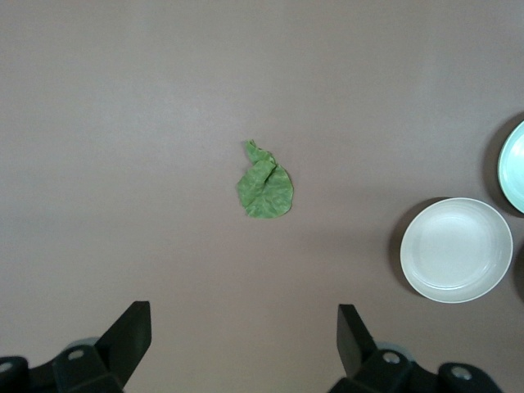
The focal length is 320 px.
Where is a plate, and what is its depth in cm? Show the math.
Position in the image: (457, 243)
Edge pixels: (456, 198), (456, 302)
Apparent span = 302 - 198 = 104 px
Actual span ≈ 19.7 cm
Depth = focal length * actual span / apparent span = 320 * 19.7 / 104 = 60.6 cm
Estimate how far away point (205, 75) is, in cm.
57.1
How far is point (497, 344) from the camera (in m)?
0.62
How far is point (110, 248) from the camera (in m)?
0.63
